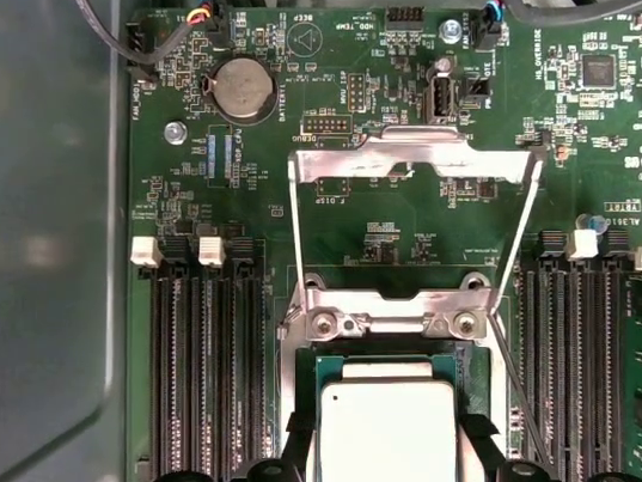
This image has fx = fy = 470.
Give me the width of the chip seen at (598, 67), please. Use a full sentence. The width of the chip seen at (598, 67) is 1.2 centimeters.
